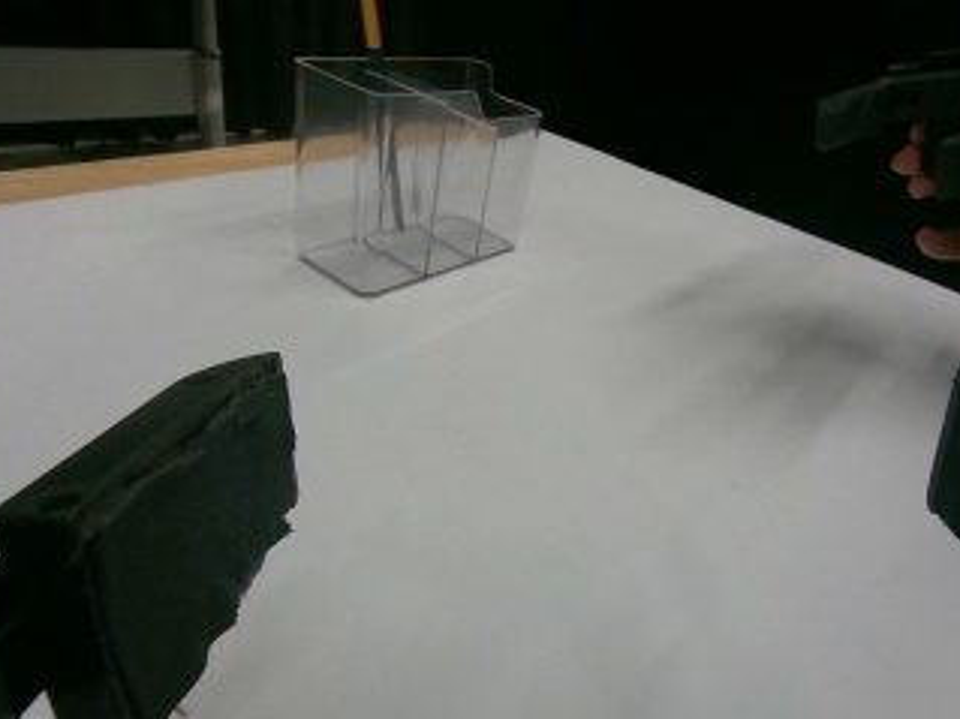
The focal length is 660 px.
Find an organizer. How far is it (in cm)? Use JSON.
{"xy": [416, 139], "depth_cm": 30.8}
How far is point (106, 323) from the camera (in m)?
0.28
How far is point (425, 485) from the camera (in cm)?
23.5
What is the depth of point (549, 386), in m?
0.30
